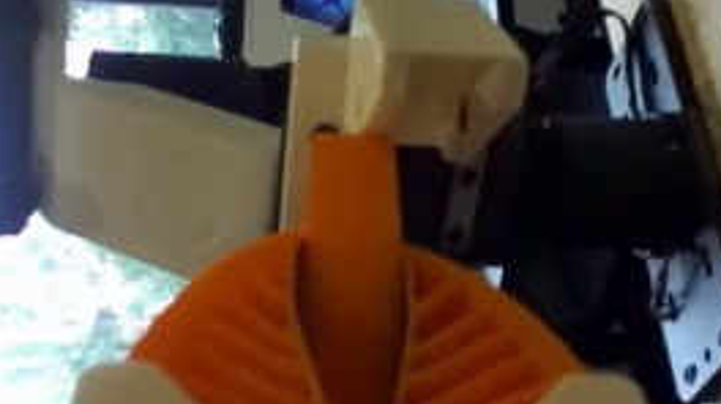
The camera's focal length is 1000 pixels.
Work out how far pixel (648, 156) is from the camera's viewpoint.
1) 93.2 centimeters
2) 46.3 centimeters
2) 46.3 centimeters
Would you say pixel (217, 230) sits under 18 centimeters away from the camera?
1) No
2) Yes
1) No
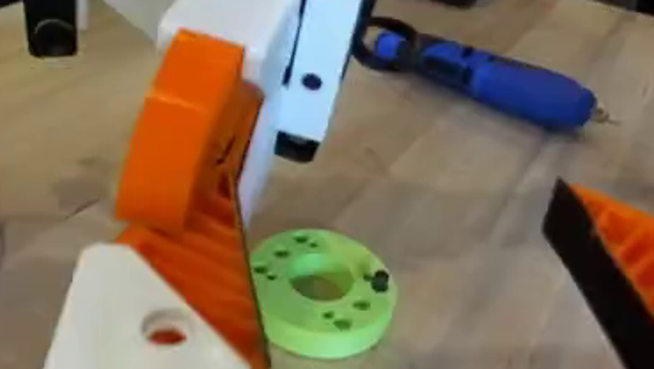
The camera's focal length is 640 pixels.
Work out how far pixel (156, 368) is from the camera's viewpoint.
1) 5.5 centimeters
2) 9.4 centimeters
2) 9.4 centimeters
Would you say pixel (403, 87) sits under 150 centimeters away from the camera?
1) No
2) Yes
2) Yes
